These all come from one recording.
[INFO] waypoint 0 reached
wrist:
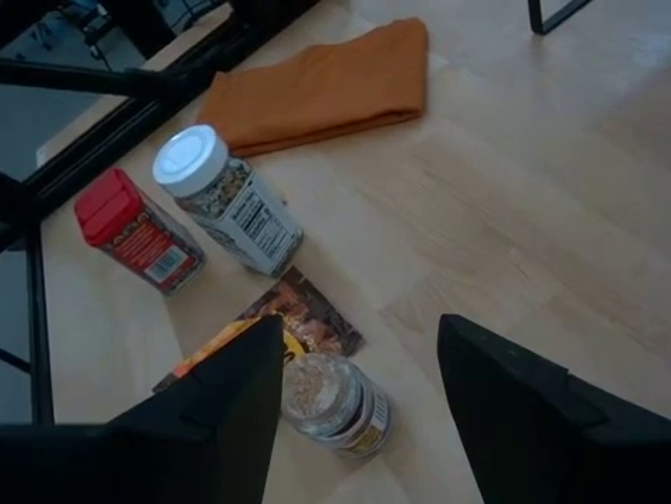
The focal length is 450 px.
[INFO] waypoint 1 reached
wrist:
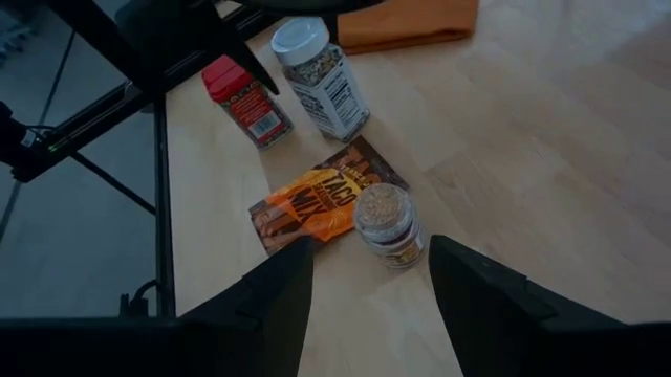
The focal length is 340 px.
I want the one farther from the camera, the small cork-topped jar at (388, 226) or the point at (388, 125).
the point at (388, 125)
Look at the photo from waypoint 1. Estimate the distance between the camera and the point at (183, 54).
20.8 centimetres
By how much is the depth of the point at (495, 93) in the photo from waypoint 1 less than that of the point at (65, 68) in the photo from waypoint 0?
14.5 centimetres
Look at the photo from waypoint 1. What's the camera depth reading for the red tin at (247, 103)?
32.4 centimetres
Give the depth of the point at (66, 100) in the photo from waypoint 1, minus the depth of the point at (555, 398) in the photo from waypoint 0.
281.9 centimetres
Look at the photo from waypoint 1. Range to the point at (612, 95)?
25.2 centimetres
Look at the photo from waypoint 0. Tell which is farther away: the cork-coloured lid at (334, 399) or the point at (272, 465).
the point at (272, 465)
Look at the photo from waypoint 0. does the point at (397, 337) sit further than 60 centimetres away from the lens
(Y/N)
N
